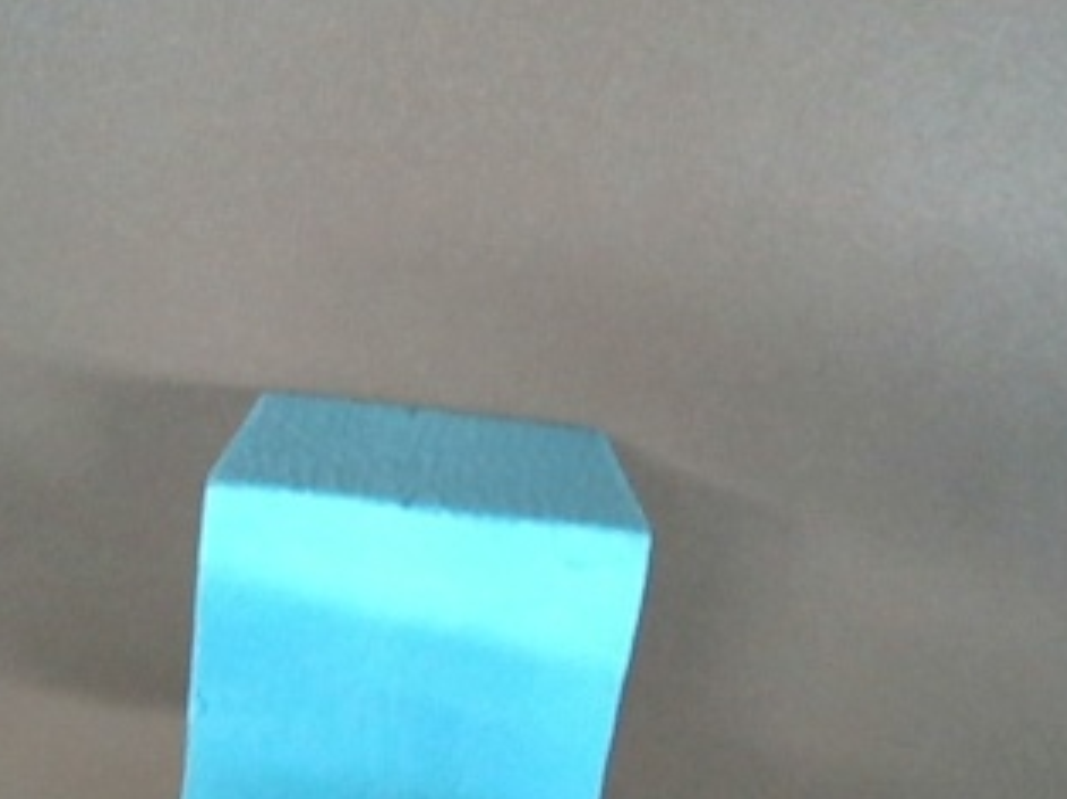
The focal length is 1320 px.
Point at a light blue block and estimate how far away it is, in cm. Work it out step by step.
Location: (419, 579)
Edges: (195, 635), (620, 685)
Size in the image = √((620 − 195)² + (685 − 635)²) = 428 px
Actual size ≈ 5.8 cm
Depth = focal length × actual size / size in the image = 1320 × 5.8 / 428 = 17.9 cm
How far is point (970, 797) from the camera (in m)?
0.25
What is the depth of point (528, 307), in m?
0.22
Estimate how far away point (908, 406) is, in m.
0.23
